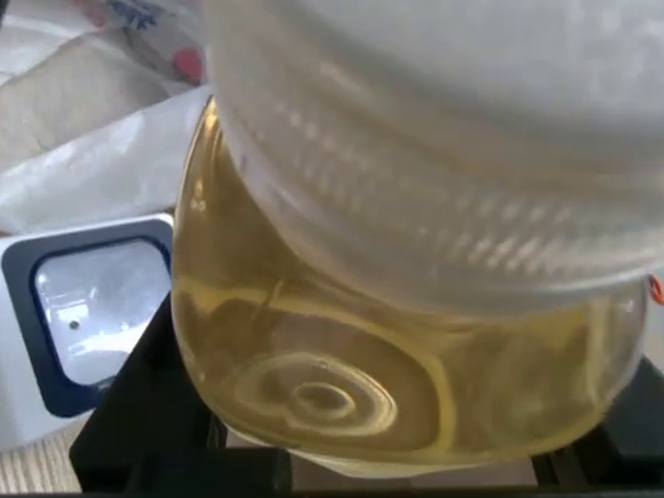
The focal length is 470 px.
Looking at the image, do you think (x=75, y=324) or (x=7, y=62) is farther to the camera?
(x=7, y=62)

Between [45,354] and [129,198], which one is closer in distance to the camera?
[45,354]

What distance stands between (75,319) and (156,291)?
1.76 inches

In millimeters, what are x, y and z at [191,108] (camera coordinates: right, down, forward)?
(-97, -97, 321)

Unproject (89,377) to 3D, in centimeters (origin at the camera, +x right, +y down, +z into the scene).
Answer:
(-11.5, 6.1, 21.9)

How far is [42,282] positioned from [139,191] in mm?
90

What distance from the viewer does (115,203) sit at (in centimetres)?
27.4

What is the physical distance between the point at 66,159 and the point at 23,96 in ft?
0.182

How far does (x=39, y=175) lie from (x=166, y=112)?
9.2 cm

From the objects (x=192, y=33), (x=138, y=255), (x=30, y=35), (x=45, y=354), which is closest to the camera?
(x=45, y=354)

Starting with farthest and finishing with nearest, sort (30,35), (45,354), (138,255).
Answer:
(30,35) > (138,255) > (45,354)

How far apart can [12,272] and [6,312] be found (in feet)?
0.060

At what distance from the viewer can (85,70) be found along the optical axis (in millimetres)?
328

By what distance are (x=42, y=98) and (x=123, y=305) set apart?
16.1cm

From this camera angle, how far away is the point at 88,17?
1.107 feet

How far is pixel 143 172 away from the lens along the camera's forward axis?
29.4 cm

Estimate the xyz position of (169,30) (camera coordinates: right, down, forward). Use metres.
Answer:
(-0.132, -0.178, 0.378)

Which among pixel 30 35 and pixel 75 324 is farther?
pixel 30 35

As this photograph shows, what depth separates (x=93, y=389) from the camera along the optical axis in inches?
8.63

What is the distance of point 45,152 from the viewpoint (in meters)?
0.276

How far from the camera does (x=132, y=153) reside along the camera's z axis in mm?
297

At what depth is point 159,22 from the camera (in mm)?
371

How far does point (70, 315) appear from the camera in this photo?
0.725 ft
